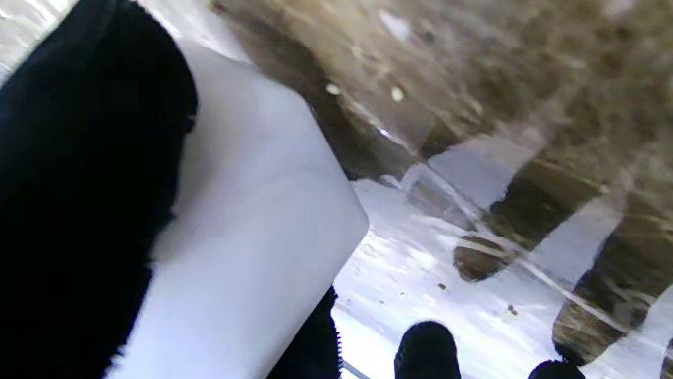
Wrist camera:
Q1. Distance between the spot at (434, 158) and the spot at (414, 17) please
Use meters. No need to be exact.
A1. 0.03 meters.

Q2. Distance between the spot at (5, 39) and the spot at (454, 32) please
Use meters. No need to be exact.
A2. 0.23 meters.

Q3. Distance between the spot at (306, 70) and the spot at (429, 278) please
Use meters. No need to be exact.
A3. 0.10 meters.

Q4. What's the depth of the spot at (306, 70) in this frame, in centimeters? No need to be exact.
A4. 10 centimeters.

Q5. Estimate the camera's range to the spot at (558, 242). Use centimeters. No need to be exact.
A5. 10 centimeters.

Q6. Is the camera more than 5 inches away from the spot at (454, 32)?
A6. No.

